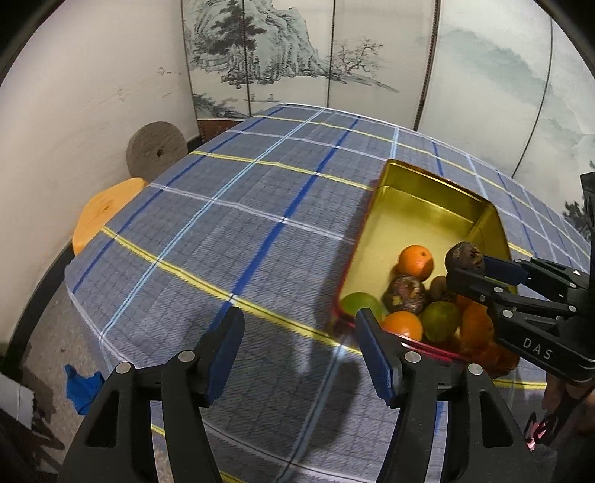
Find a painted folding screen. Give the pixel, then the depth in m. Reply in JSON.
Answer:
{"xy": [297, 55], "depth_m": 0.835}

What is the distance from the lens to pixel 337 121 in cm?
47.7

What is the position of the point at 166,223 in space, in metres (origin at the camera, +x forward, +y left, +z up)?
(0.254, 0.167, 0.036)

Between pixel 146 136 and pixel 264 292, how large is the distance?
1453 mm

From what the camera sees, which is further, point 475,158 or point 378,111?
point 378,111

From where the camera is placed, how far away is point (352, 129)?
1.469 feet

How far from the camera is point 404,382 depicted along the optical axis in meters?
0.064

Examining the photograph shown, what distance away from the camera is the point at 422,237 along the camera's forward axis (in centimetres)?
24.6

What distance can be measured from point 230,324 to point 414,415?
8.1 centimetres

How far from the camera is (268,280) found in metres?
0.209

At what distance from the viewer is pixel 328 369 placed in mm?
159

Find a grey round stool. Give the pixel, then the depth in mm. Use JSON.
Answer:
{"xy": [156, 148], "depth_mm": 1149}

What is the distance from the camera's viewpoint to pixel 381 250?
0.231m

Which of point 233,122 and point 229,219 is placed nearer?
point 229,219

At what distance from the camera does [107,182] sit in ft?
3.237

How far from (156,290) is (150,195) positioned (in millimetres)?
177

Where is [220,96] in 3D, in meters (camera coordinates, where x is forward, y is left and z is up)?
(1.169, 0.503, 1.005)

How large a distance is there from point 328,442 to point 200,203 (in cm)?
29.5

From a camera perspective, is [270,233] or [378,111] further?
[378,111]

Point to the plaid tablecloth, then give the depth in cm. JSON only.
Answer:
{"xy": [222, 223], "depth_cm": 25.4}
